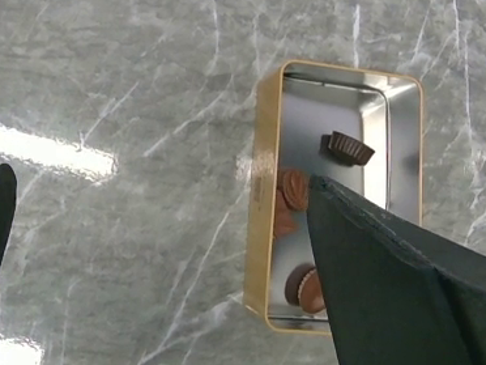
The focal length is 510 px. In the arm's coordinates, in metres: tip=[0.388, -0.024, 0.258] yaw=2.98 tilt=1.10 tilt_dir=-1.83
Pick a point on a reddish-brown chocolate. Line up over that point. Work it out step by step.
Reddish-brown chocolate: pixel (293, 181)
Going straight down, the gripper lands at: (110, 210)
Offset right in the picture: about 0.137 m
Offset up in the picture: about 0.024 m
Picture right, in the arm's axes = (cos(yaw), sin(yaw)) = (cos(2.98), sin(2.98)) = (-0.987, 0.161)
Picture up, in the arm's axes = (-sin(yaw), cos(yaw)) = (-0.161, -0.987)
Move = offset right * picture right + offset up * picture up = 0.137 * (-0.987, 0.161) + 0.024 * (-0.161, -0.987) = (-0.139, -0.002) m
Target = tip + move = (0.388, -0.024) + (-0.139, -0.002) = (0.249, -0.026) m
Length of the move = sqrt((-0.139)^2 + (-0.002)^2) = 0.139 m
Already lined up (within 0.02 m)? 0.139 >= 0.02, so no
